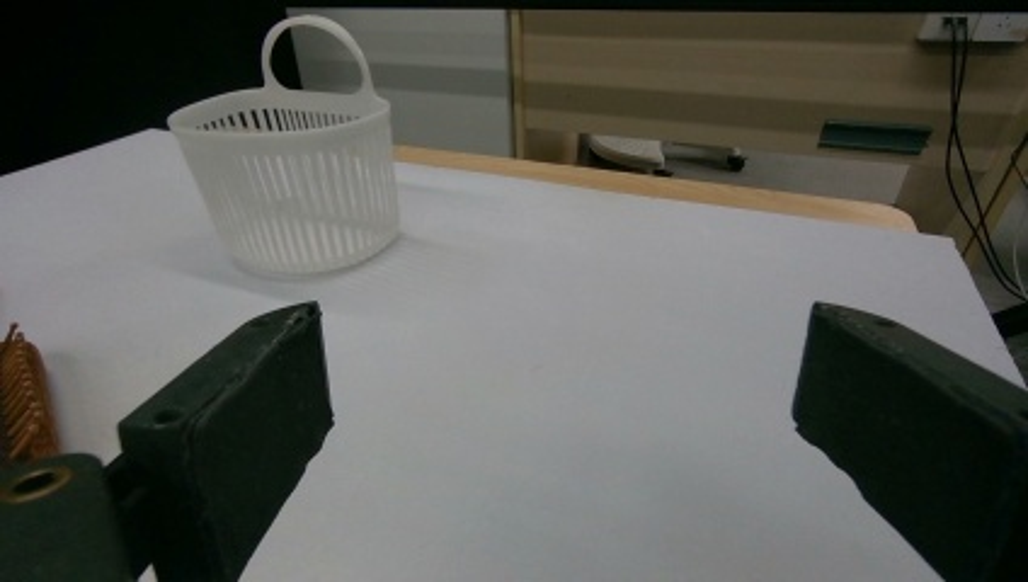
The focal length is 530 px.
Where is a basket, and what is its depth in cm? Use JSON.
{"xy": [292, 183], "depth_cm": 30.1}
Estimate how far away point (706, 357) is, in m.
0.262
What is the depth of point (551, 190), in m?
0.442
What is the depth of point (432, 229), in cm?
39.1
